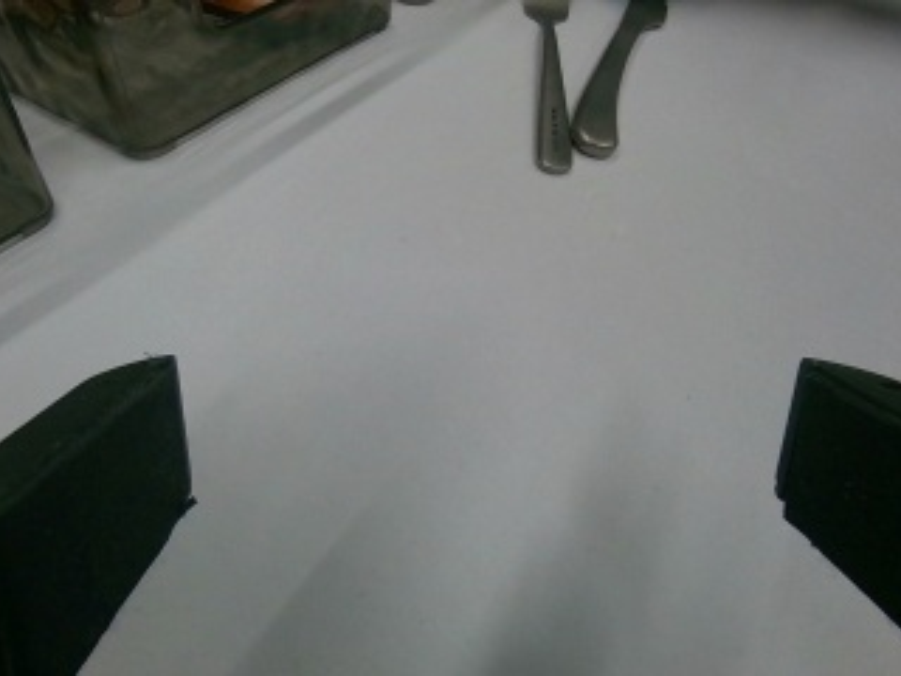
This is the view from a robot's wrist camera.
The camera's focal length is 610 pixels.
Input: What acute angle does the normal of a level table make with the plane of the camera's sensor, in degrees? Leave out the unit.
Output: 50
